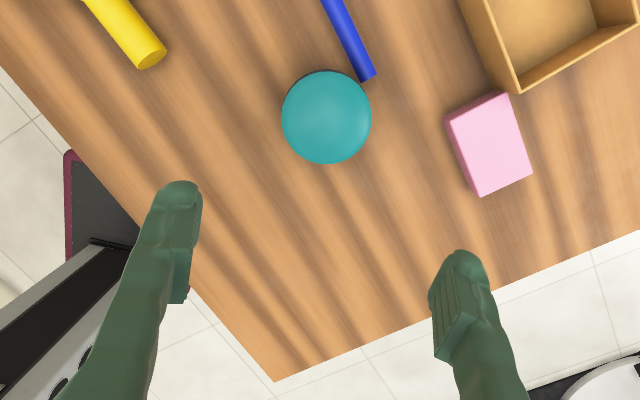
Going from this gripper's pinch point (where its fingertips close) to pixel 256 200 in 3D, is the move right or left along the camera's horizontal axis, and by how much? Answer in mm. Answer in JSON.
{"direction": "left", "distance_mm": 65}

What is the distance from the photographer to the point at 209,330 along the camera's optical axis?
137.8cm

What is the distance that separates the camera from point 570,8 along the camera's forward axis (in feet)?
0.824

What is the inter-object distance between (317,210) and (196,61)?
0.172 metres

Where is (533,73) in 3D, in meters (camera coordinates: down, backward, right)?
(-0.102, -0.255, 0.172)

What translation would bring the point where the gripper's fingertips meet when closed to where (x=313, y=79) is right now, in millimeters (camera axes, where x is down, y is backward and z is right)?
(-102, -83, -6)

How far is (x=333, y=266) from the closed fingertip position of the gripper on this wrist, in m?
0.216

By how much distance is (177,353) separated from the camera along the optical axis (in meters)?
1.428

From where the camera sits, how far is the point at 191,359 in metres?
1.441

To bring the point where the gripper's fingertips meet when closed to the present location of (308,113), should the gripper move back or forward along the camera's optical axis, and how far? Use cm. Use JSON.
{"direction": "forward", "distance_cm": 9.0}

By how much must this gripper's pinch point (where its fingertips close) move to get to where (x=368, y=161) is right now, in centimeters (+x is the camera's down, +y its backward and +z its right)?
(-5.6, -16.6, 4.5)

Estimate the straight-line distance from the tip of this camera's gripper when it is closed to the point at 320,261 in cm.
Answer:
21.2

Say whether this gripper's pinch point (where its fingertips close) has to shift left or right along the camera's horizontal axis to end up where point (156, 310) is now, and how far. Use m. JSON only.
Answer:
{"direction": "left", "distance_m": 0.039}

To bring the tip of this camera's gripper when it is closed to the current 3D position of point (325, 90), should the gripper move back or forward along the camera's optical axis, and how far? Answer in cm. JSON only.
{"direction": "forward", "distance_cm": 8.4}

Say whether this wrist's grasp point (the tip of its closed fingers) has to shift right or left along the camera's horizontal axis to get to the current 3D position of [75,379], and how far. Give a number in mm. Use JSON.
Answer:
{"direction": "left", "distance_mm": 43}

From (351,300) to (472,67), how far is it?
26.2 cm

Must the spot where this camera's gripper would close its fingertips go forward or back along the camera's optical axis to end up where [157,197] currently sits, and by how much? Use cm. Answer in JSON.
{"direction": "back", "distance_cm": 2.4}

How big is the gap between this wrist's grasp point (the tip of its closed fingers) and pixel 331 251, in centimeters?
20.6

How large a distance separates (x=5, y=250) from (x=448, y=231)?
1.647 m

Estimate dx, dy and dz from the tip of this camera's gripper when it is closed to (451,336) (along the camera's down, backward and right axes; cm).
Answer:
(2.6, 3.1, 4.2)
